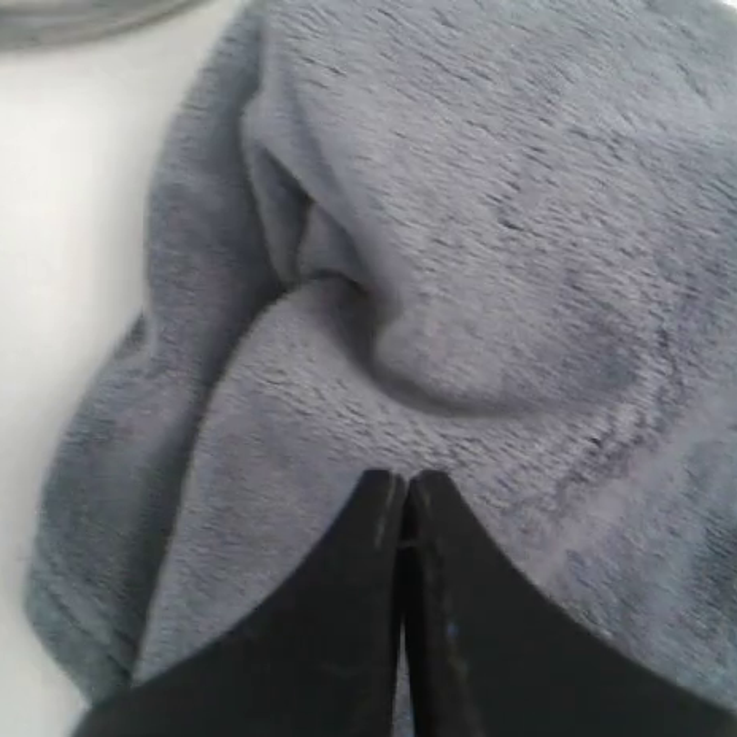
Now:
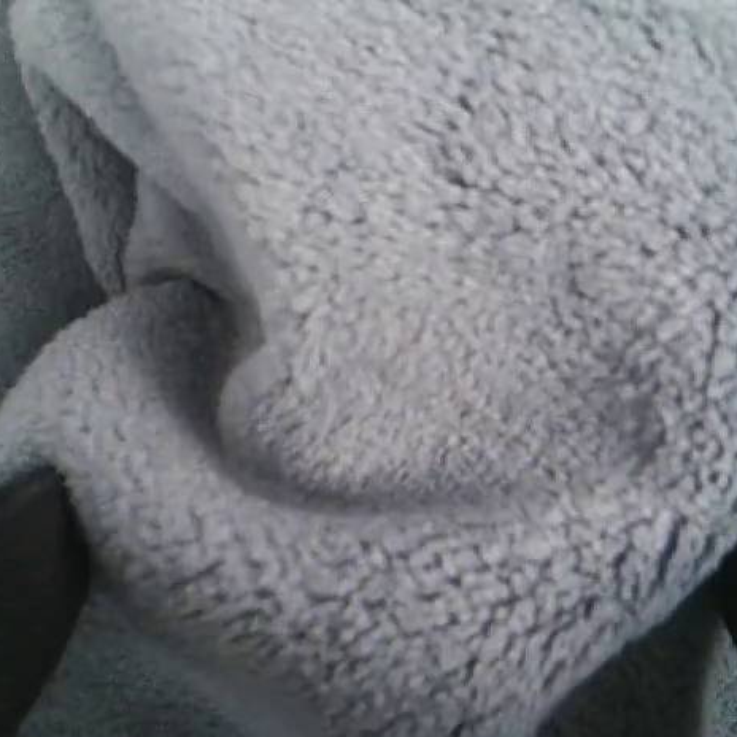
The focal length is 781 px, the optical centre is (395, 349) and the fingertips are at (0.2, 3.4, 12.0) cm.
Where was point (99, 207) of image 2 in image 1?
[283, 228]
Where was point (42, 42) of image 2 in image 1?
[273, 134]
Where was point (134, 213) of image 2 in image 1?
[304, 231]
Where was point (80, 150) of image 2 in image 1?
[276, 193]
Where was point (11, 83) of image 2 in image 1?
[232, 149]
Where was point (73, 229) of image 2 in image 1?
[263, 242]
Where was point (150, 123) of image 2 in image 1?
[335, 184]
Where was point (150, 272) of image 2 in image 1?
[314, 271]
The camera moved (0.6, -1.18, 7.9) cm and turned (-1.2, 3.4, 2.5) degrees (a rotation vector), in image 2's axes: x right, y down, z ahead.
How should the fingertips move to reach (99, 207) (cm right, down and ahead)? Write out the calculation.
Same point in image 1: (283, 228)
Lens distortion: small
Corrected for the turn = (283, 228) rotated by (1.2, -3.4, -2.5) degrees = (229, 216)
Parallax in x = 229 - 99 = 130 px
Pixels from centre = 229 - 395 = -166 px
Depth = (focal length · move right - pixels from centre · move ahead) / parallax = (781 · 0.6 - (-166) · 7.9) / 130 = (468.6 - (-1311.4)) / 130 = 1780 / 130 = 13.7 cm
Right of the camera = (x - centre x) · depth / focal length = (99 - 395) · 13.7 / 781 = -5.2 cm
Down from the camera = (y - centre y) · depth / focal length = (207 - 349) · 13.7 / 781 = -2.5 cm
Offset = (right, down, depth) - fingertips = (-5.2, -2.5, 13.7) - (0.2, 3.4, 12.0) = (-5.4, -5.9, 1.7) cm
Between the fingers? no
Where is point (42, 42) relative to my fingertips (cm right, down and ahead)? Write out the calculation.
Same point in image 1: (273, 134)
Lens distortion: small
Corrected for the turn = (273, 134) rotated by (1.2, -3.4, -2.5) degrees = (214, 120)
Parallax in x = 214 - 42 = 172 px
Pixels from centre = 214 - 395 = -181 px
Depth = (focal length · move right - pixels from centre · move ahead) / parallax = (781 · 0.6 - (-181) · 7.9) / 172 = (468.6 - (-1429.9)) / 172 = 1898.5 / 172 = 11.0 cm
Right of the camera = (x - centre x) · depth / focal length = (42 - 395) · 11.0 / 781 = -5.0 cm
Down from the camera = (y - centre y) · depth / focal length = (42 - 349) · 11.0 / 781 = -4.3 cm
Offset = (right, down, depth) - fingertips = (-5.0, -4.3, 11.0) - (0.2, 3.4, 12.0) = (-5.2, -7.7, -1.0) cm
Between the fingers? no
